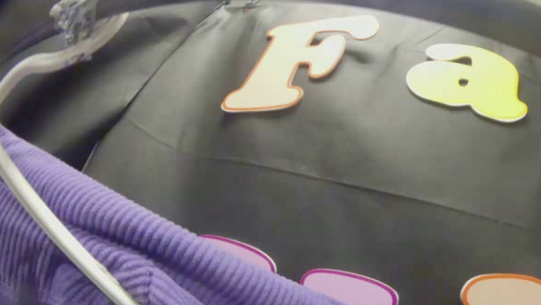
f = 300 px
The nearer to the camera, of the surface at (x=488, y=195) and the surface at (x=268, y=102), is the surface at (x=488, y=195).
The surface at (x=488, y=195) and the surface at (x=333, y=11) sit about 66.8 centimeters from each other.
For the surface at (x=442, y=68) versus the surface at (x=388, y=7), closer to the camera is the surface at (x=442, y=68).
The distance from the camera to the surface at (x=140, y=178) comes out to 49.6 centimeters.
The surface at (x=333, y=11) is at a depth of 72.4 centimeters.
The depth of the surface at (x=186, y=14) is 71.5 centimeters.
